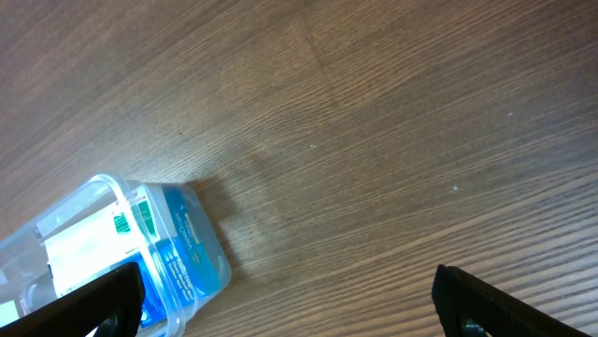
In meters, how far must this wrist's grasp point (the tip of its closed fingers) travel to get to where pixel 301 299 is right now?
0.200

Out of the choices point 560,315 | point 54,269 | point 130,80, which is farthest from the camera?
point 130,80

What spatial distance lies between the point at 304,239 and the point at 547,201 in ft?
0.625

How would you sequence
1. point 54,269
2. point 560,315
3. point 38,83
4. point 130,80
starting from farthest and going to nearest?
point 38,83 → point 130,80 → point 54,269 → point 560,315

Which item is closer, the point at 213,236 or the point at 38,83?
the point at 213,236

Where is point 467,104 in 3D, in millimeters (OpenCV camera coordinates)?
(135, -50, 238)

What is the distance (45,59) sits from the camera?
0.370m

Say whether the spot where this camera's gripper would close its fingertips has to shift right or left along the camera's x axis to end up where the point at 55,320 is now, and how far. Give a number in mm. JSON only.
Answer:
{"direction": "left", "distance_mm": 48}

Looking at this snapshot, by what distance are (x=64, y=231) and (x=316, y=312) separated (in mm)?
234

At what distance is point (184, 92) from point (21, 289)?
0.295 metres

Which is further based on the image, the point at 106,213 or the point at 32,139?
the point at 32,139

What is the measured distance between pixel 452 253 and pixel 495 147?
8.9 cm

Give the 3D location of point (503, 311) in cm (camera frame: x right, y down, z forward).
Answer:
(4.6, 3.2, 6.6)

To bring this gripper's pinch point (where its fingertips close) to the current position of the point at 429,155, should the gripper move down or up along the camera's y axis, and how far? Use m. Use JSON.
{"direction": "up", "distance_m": 0.044}

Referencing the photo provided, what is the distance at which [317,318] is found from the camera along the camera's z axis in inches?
10.67

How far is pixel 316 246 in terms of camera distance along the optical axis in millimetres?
272

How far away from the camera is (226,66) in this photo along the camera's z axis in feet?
0.981

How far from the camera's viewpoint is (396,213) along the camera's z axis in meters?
0.252

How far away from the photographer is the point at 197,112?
30.8 cm

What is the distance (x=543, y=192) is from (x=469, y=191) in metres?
0.049

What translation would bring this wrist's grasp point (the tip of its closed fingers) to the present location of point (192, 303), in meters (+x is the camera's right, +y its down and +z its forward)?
(-0.081, 0.073, 0.143)

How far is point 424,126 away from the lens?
247mm

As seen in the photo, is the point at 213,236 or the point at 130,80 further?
the point at 130,80

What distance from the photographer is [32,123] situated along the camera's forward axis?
376mm

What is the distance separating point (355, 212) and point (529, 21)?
0.197m

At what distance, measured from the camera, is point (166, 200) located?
256 millimetres

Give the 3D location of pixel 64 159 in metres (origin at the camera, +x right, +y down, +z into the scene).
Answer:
(-0.279, -0.009, 0.360)
